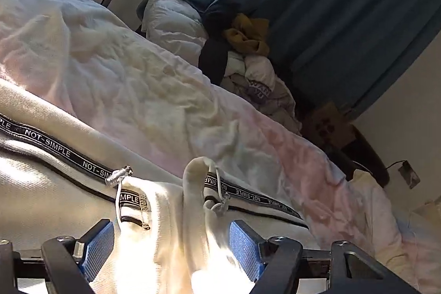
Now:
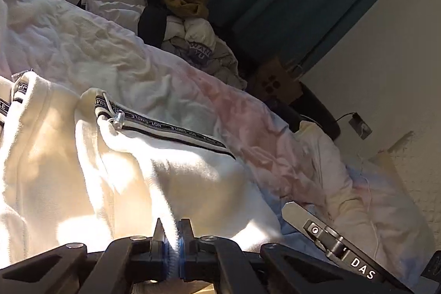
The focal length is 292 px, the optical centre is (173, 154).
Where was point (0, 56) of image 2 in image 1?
[61, 88]
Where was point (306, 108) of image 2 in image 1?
[358, 155]
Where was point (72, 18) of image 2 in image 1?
[139, 50]
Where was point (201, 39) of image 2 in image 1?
[261, 78]
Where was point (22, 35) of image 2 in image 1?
[86, 66]
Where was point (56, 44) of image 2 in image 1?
[121, 79]
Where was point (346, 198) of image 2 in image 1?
[395, 254]
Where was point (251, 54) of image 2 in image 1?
[307, 95]
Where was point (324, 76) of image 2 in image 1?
[376, 121]
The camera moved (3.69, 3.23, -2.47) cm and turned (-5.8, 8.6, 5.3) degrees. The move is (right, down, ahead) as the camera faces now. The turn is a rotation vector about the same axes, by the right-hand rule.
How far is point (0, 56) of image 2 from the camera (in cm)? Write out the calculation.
In image 1: (61, 88)
Lens distortion: too large to triangulate
Depth by eye ≈ 29.4 cm
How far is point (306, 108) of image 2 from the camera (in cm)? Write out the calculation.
In image 1: (358, 155)
Lens distortion: too large to triangulate
Depth by eye ≈ 171.8 cm
